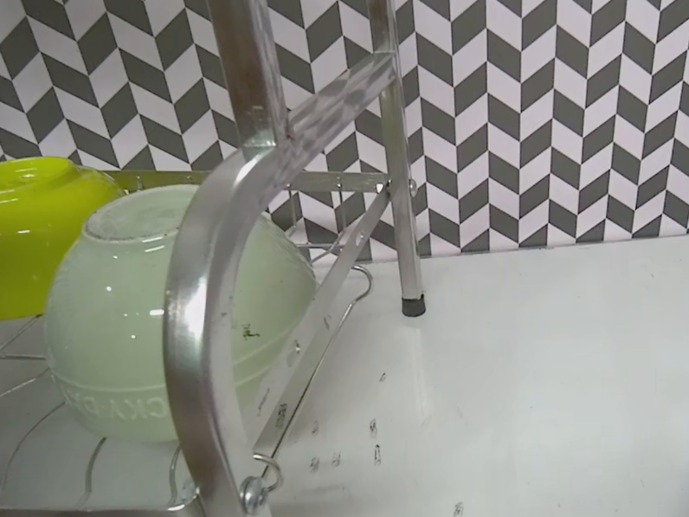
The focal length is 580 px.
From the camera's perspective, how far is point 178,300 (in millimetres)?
147

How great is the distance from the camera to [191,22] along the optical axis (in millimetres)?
423

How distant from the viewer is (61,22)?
1.406ft

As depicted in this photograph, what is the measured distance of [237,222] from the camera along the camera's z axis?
158 millimetres

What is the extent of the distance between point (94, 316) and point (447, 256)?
28.1 centimetres

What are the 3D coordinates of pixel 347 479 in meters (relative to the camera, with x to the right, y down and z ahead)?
(0.003, 0.100, 0.273)

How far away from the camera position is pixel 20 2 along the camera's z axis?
0.426m

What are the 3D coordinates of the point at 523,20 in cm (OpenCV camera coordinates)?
(13.0, -15.6, 41.5)

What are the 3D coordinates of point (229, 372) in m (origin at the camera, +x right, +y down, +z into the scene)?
(-0.027, 0.028, 0.151)

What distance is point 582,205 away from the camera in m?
0.468

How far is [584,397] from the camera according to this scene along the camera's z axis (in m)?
0.299

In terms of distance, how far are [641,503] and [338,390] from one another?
16.9 centimetres

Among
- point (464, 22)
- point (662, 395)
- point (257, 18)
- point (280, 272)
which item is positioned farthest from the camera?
point (464, 22)

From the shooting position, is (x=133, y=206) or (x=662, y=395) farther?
(x=662, y=395)

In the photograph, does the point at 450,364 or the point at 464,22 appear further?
the point at 464,22

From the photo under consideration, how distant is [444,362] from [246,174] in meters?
0.213

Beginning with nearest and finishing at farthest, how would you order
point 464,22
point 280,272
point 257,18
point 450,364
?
point 257,18, point 280,272, point 450,364, point 464,22

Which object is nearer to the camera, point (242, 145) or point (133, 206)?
point (242, 145)

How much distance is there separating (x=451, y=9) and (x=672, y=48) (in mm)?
168

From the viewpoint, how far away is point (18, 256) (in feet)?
1.036

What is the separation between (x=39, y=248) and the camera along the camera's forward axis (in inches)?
12.67

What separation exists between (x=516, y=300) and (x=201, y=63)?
0.265m

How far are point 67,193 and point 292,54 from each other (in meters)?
0.170
